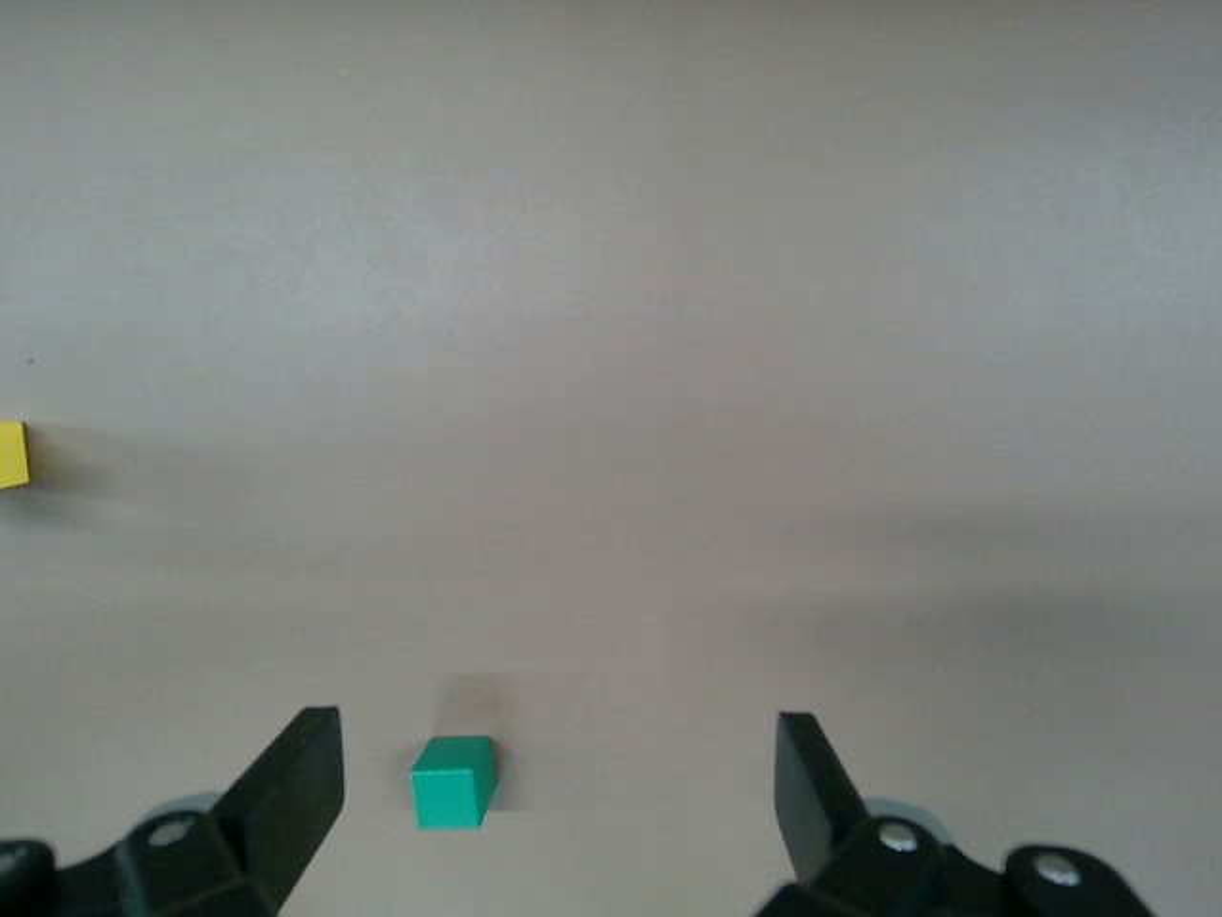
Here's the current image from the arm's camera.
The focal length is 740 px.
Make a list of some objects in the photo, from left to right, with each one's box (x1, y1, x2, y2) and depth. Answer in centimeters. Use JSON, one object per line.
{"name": "yellow cube", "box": [0, 422, 31, 489], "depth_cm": 57.4}
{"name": "teal cube", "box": [411, 736, 496, 829], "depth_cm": 54.1}

